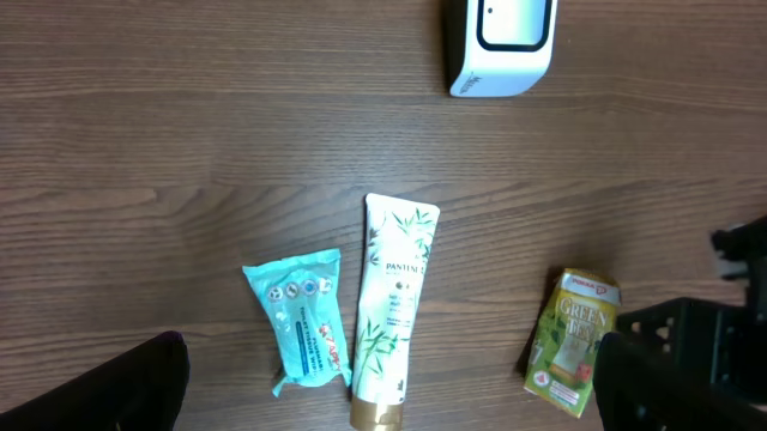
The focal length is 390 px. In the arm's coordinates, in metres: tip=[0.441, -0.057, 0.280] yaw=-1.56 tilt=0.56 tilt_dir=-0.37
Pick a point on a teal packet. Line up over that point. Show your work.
Teal packet: at (294, 281)
Where the gripper would land: (316, 270)
Error right in the image ≈ -0.019 m
Error up in the image ≈ -0.010 m
Image right, in the arm's axes = (cos(yaw), sin(yaw)) = (cos(-1.56), sin(-1.56)) = (0.011, -1.000)
Image up, in the arm's axes = (-sin(yaw), cos(yaw)) = (1.000, 0.011)
Move = error right * image right + error up * image up = -0.019 * (0.011, -1.000) + (-0.010) * (1.000, 0.011) = (-0.010, 0.019) m
New position = tip + move = (0.441, -0.057) + (-0.010, 0.019) = (0.431, -0.038) m
Distance to move = sqrt((-0.010)^2 + 0.019^2) = 0.021 m
Lined up to begin with (within 0.02 m)? 0.021 >= 0.02, so no
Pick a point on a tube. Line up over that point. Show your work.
Tube: at (400, 219)
Where the gripper would land: (316, 270)
Error right in the image ≈ 0.079 m
Error up in the image ≈ 0.047 m
Image right, in the arm's axes = (cos(yaw), sin(yaw)) = (cos(-1.56), sin(-1.56)) = (0.011, -1.000)
Image up, in the arm's axes = (-sin(yaw), cos(yaw)) = (1.000, 0.011)
Move = error right * image right + error up * image up = 0.079 * (0.011, -1.000) + 0.047 * (1.000, 0.011) = (0.048, -0.078) m
New position = tip + move = (0.441, -0.057) + (0.048, -0.078) = (0.489, -0.135) m
Distance to move = sqrt(0.048^2 + (-0.078)^2) = 0.092 m
Lined up to begin with (within 0.02 m)? 0.092 >= 0.02, so no
